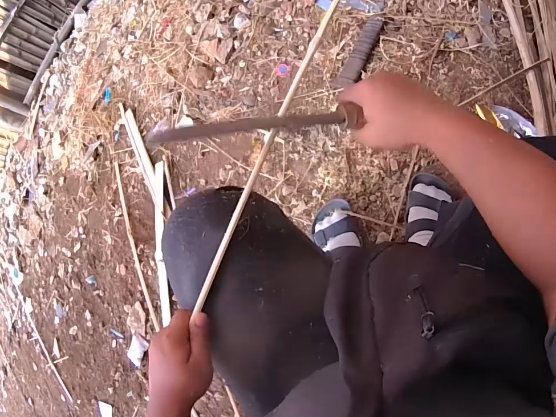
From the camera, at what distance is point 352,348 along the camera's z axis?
24.5 centimetres

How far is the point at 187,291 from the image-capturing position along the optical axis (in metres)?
0.409

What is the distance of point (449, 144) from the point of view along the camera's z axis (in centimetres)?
31.4

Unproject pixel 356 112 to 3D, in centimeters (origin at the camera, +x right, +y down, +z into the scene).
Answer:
(8.6, -10.8, 37.7)

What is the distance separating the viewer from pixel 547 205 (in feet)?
0.730

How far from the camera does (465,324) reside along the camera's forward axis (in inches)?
8.42

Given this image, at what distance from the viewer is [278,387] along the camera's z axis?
40.7 centimetres

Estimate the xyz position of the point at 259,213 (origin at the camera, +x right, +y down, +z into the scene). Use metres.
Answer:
(-0.023, 0.006, 0.432)

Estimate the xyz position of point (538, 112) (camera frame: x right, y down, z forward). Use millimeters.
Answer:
(563, -216, 591)

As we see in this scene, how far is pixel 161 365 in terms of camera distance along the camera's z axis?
13.96 inches

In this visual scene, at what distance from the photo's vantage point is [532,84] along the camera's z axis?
601 millimetres

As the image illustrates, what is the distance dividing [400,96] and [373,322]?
232mm

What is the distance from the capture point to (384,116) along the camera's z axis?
0.357 meters
